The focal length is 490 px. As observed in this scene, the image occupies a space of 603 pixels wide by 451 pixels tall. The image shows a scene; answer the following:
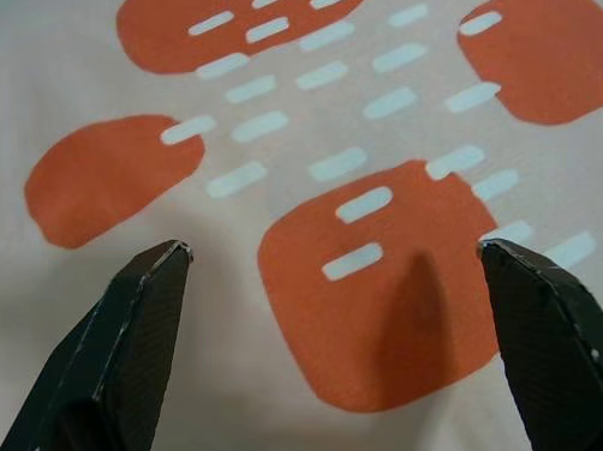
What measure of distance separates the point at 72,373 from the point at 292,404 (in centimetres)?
7.3

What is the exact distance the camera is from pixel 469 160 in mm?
138

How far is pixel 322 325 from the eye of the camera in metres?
0.131

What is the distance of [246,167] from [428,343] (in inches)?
2.80

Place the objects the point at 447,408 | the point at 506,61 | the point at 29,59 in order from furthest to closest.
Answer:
the point at 29,59, the point at 506,61, the point at 447,408

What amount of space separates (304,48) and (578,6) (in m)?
0.092

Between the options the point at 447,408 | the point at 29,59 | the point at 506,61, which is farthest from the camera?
the point at 29,59

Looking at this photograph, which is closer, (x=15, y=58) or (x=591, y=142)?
(x=591, y=142)

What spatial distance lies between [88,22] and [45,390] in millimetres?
154

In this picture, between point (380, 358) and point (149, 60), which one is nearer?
point (380, 358)

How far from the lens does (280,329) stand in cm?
13.2

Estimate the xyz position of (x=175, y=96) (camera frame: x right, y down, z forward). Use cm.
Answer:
(-4.0, -4.2, 15.4)

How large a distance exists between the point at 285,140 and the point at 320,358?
0.064 m

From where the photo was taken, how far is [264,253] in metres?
0.135

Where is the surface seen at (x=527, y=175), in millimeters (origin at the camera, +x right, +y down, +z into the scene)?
(66, -14, 137)

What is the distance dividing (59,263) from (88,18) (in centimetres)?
9.6

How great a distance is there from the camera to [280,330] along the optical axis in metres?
0.132

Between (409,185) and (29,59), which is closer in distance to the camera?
(409,185)

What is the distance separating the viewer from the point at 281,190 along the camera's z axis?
0.459 feet

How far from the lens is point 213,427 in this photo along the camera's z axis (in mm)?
131

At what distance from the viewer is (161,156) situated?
0.146m

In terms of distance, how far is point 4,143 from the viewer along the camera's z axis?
0.160m

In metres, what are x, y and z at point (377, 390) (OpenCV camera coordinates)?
(0.020, 0.044, 0.128)
